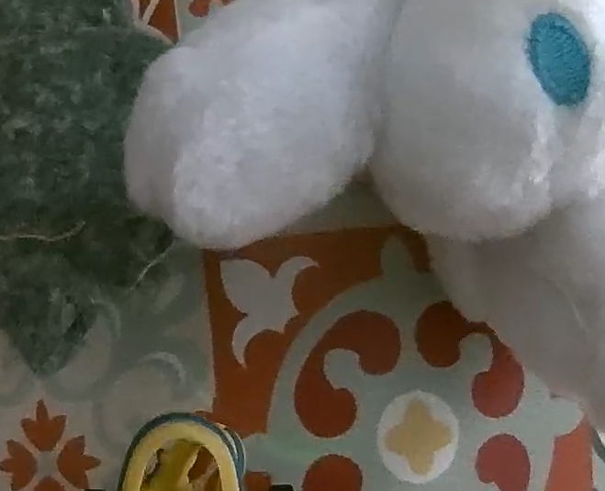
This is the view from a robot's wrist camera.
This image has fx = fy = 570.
How far back from the lens is the white plush bunny at pixel [480, 139]?
=> Approximately 72 mm.
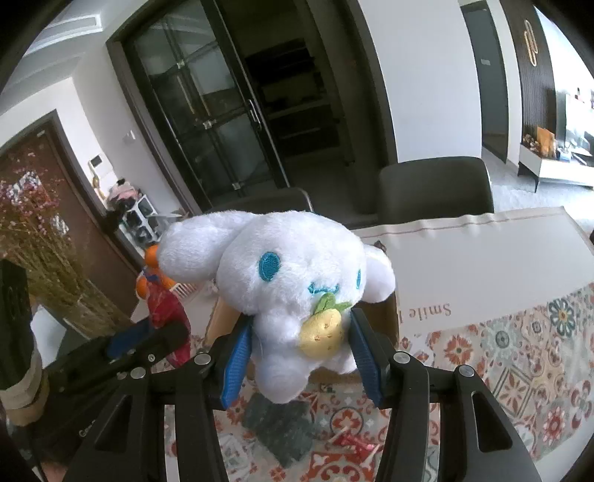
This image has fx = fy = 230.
How far back from the lens is the spot at [323, 376]?
=> Approximately 279 mm.
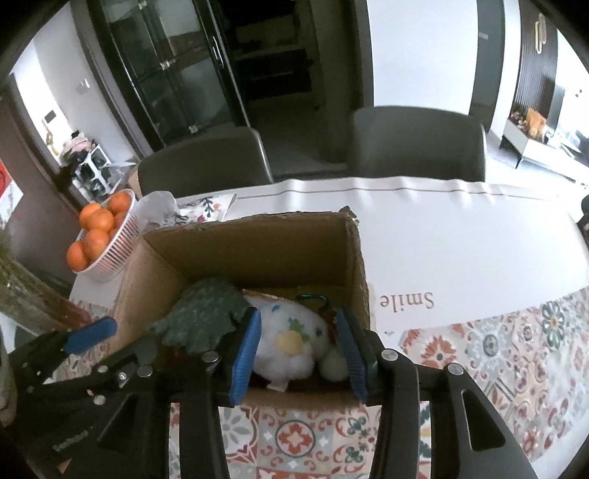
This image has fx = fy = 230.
How far back from the lens is the white plush toy at pixel [291, 343]?
=> Approximately 191 mm.
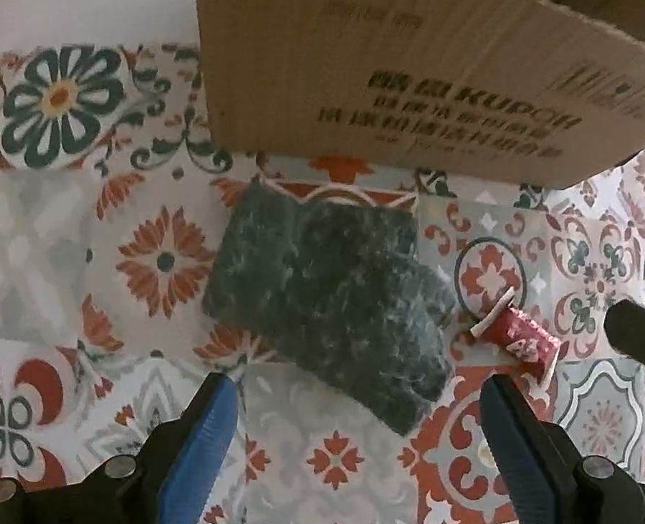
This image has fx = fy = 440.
How far back from the lens is the dark green knitted cloth at pixel [335, 290]?
=> Approximately 202 mm.
